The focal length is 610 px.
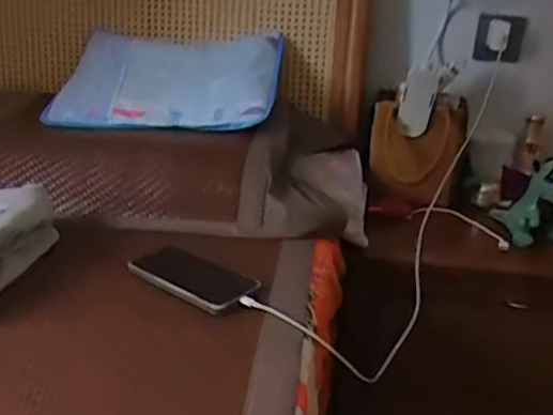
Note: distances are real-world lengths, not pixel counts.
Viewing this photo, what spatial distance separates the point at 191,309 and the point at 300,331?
118 mm

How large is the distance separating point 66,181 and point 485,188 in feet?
2.356

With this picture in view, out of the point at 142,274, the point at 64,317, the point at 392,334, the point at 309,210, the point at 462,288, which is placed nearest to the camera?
the point at 64,317

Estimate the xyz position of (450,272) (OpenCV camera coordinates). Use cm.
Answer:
(27.1, 10.1, 94.7)

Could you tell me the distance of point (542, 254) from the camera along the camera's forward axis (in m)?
0.952

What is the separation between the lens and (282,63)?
3.787 feet

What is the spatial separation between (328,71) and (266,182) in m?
0.371

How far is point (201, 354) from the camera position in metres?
0.608

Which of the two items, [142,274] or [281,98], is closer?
[142,274]

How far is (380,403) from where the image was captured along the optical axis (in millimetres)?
1139

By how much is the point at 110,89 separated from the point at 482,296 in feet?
2.325

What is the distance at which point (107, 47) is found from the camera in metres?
1.107

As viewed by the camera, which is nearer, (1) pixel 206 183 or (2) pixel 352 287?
(1) pixel 206 183

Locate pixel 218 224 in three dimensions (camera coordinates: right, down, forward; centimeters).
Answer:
(-8.1, 2.3, 84.4)

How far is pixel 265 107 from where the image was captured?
3.298 feet

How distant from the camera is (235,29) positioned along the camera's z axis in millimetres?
1174

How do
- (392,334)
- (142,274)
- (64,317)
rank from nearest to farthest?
(64,317) < (142,274) < (392,334)

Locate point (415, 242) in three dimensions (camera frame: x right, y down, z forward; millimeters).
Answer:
(223, 56, 974)

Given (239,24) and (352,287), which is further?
(239,24)

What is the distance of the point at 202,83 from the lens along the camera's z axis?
42.25 inches

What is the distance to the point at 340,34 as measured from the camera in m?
1.129

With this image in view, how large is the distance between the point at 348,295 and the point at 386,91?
378 millimetres

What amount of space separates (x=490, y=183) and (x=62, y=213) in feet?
2.415
